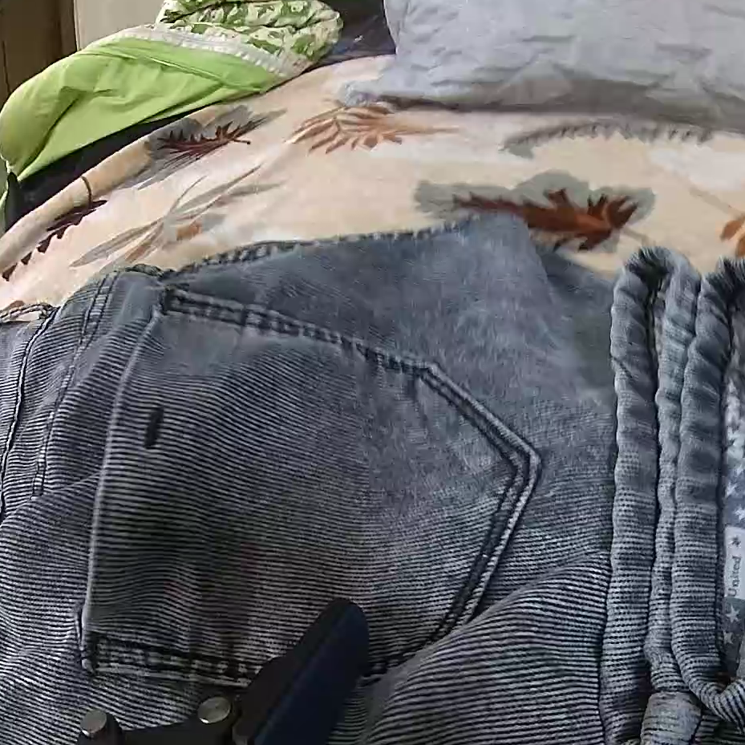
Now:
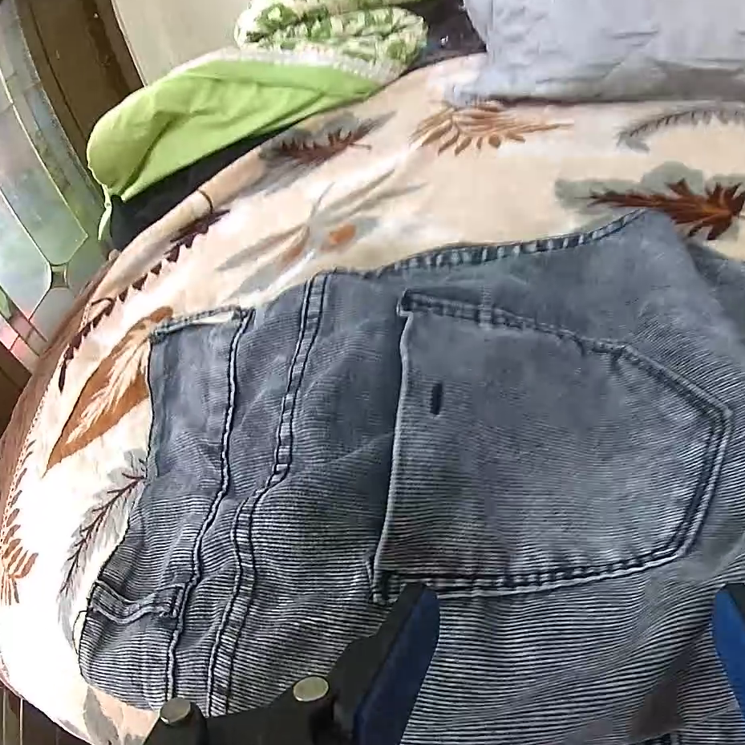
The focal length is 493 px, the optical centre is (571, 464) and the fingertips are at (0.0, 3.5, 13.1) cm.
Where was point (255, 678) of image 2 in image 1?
out of view
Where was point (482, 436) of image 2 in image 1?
[209, 479]
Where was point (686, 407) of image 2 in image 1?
[484, 449]
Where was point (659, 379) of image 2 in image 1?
[460, 410]
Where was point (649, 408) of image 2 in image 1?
[440, 446]
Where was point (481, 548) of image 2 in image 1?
[201, 622]
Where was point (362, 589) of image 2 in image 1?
[71, 650]
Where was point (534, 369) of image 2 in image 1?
[296, 389]
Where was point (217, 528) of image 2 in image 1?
out of view
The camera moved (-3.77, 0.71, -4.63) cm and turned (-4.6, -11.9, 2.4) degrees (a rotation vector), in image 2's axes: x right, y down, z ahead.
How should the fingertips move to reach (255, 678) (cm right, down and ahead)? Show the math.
Match in image 1: out of view, so can't triangulate
Depth ≈ 11.2 cm
Right of the camera ≈ -9.2 cm
Down from the camera ≈ 6.2 cm
From the fingertips = (right, down, depth) − fingertips = (-9.2, 6.2, 11.2) − (0.0, 3.5, 13.1) = (-9.2, 2.7, -1.9) cm
Is that point where the fingertips would close? no
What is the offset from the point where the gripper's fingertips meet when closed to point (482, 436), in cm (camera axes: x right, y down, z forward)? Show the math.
Match in image 1: (209, 479)
Lens distortion: too large to triangulate
Depth ≈ 15.6 cm
Right of the camera = (x − centre x) × depth / focal length = (482 − 571) × 15.6 / 493 = -2.8 cm
Down from the camera = (y − centre y) × depth / focal length = (436 − 464) × 15.6 / 493 = -0.9 cm
From the fingertips = (right, down, depth) − fingertips = (-2.8, -0.9, 15.6) − (0.0, 3.5, 13.1) = (-2.8, -4.4, 2.5) cm
Is that point where the fingertips would close? no
